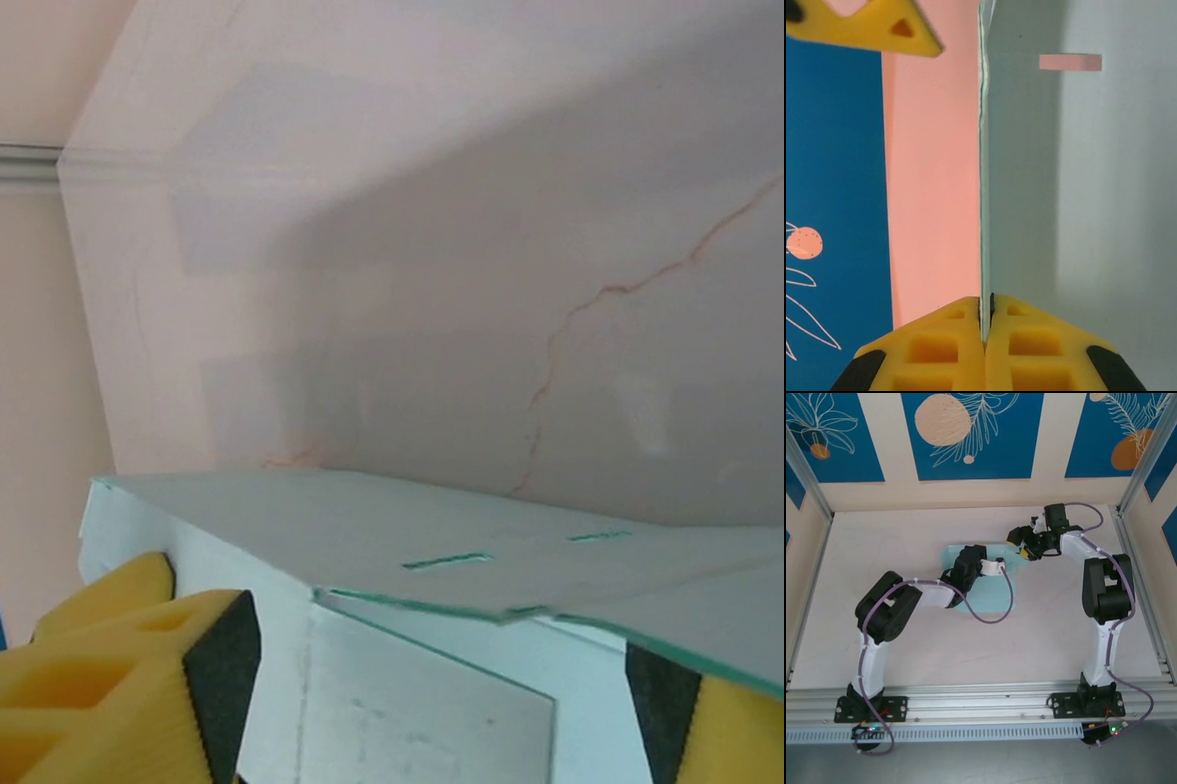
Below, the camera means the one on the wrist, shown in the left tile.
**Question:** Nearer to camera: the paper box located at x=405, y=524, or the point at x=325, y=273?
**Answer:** paper box located at x=405, y=524

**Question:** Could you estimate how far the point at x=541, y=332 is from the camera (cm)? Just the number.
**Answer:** 18.3

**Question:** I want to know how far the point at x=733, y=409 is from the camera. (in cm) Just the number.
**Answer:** 14.0

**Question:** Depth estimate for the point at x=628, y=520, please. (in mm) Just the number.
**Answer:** 169

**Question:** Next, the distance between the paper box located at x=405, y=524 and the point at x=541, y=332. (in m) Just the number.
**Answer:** 0.069

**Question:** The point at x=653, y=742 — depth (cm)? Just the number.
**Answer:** 8.3

